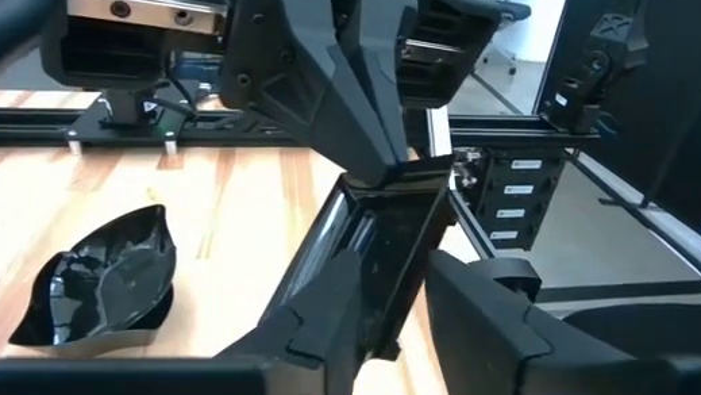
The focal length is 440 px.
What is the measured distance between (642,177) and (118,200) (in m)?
2.571

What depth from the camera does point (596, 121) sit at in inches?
24.03

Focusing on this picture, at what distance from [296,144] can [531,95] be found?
3.223 metres

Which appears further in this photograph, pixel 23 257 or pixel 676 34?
pixel 676 34

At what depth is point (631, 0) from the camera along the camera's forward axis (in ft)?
1.767

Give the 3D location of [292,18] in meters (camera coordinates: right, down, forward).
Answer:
(-0.019, -0.058, 0.140)

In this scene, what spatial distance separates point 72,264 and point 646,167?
8.645 feet

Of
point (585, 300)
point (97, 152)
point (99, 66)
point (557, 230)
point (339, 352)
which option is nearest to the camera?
point (339, 352)

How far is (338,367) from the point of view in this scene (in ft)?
0.225

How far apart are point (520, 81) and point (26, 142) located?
363.5 centimetres

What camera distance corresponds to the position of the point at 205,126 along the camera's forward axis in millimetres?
546

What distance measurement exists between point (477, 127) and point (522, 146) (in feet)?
0.220

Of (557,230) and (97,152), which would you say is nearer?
(97,152)

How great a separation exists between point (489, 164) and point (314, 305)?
579 millimetres

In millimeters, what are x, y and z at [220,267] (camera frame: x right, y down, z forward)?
(-109, 58, 368)

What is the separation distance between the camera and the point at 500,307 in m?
0.074

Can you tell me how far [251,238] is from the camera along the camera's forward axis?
403 millimetres

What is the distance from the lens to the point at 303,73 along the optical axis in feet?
0.461

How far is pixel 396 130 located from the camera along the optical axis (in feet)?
0.452

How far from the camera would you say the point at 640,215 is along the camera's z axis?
83.59 inches

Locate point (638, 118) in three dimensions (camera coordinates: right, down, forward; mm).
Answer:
(1528, -420, 2287)

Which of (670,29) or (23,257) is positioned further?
(670,29)

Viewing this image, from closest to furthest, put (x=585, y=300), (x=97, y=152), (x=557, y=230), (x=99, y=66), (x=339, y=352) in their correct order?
1. (x=339, y=352)
2. (x=99, y=66)
3. (x=97, y=152)
4. (x=585, y=300)
5. (x=557, y=230)
